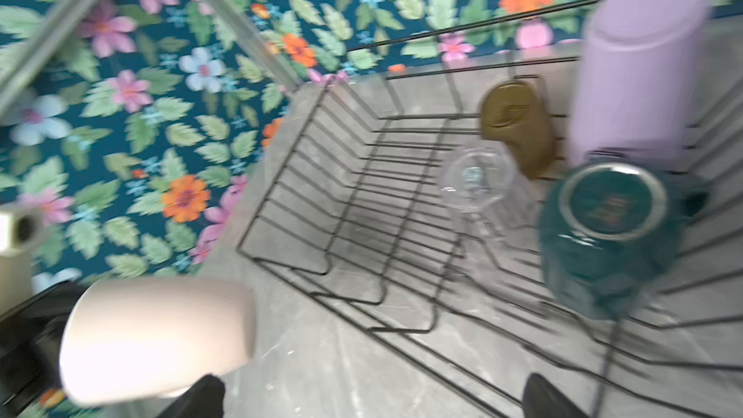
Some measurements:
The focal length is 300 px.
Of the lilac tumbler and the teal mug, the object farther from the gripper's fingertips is the lilac tumbler.
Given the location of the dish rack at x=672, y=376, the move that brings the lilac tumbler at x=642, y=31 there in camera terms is 5.7cm to the right, 22.0cm down and 3.8cm forward.
